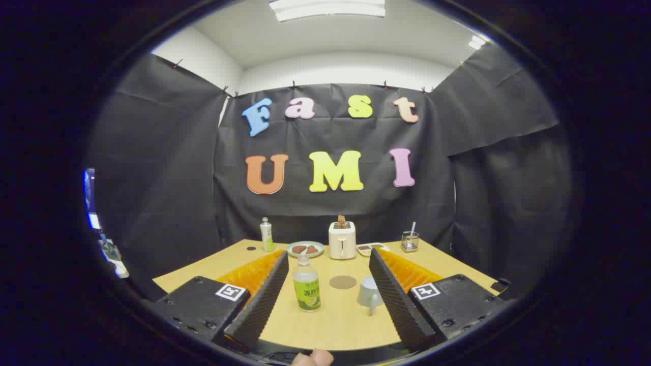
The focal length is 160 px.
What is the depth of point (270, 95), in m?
1.128
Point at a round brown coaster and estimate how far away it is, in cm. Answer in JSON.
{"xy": [343, 282], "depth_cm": 47.6}
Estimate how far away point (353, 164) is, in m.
1.059
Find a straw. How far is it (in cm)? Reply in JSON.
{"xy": [413, 229], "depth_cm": 75.2}
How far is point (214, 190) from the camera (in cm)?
100.1
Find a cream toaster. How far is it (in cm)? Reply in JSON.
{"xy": [342, 239], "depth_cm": 68.2}
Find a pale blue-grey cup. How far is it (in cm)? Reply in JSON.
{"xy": [370, 294], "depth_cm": 31.6}
